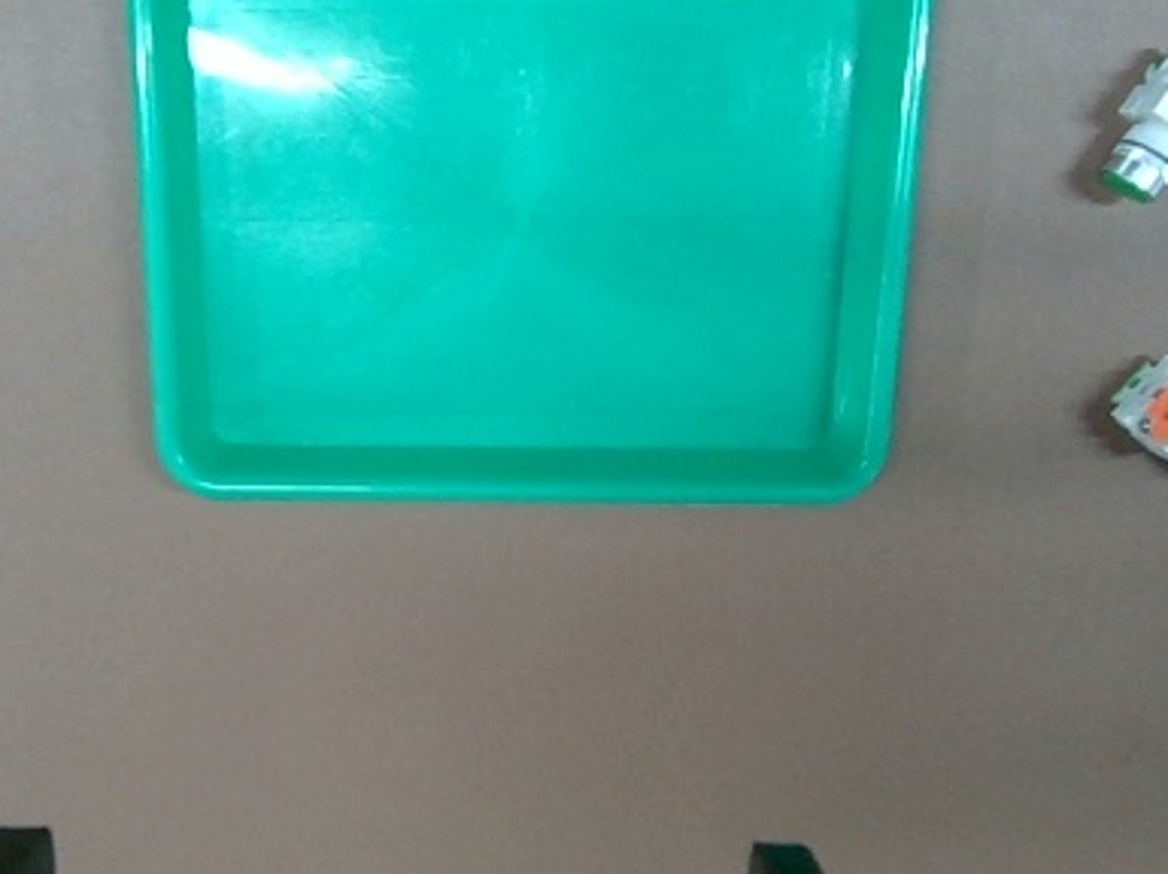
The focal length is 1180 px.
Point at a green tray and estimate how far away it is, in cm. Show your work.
Pixel: (532, 201)
Edge pixels: (145, 206), (910, 211)
Size in the image = √((910 - 145)² + (211 - 206)²) = 765 px
Real size ≈ 33.4 cm
Depth = focal length · real size / size in the image = 1180 · 33.4 / 765 = 51.5 cm
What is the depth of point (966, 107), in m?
0.52
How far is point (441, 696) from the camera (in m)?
0.60
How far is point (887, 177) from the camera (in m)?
0.51
